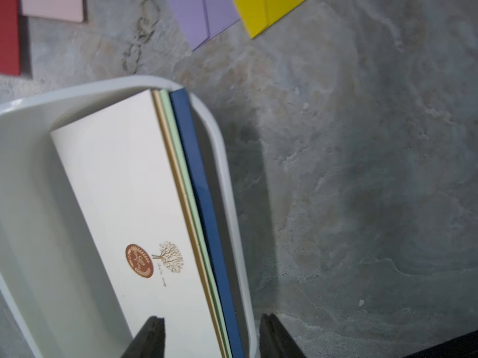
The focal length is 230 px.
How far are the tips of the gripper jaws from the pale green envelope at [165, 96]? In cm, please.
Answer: 11.4 cm
